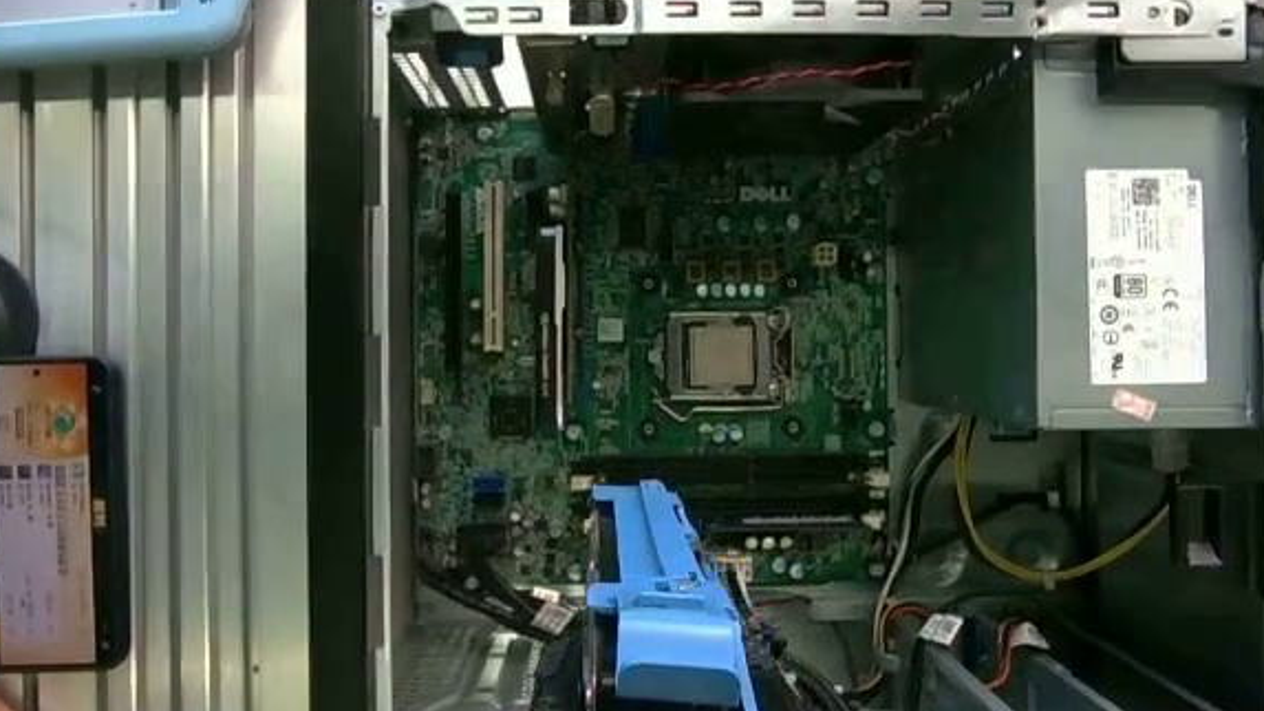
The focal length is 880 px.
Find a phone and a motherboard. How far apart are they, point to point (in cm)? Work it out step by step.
Phone: at (47, 500), depth: about 45.4 cm
Motherboard: at (636, 312), depth: about 45.2 cm
Difference in the image plane: about 32.4 cm
Depth difference = 45.4 - 45.2 = 0.2 cm
Distance = sqrt(difference in the image plane^2 + depth difference^2) = sqrt(32.4^2 + 0.2^2) = 32.4 cm
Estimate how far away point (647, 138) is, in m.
0.440
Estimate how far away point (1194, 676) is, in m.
0.361
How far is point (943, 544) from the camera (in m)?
0.460
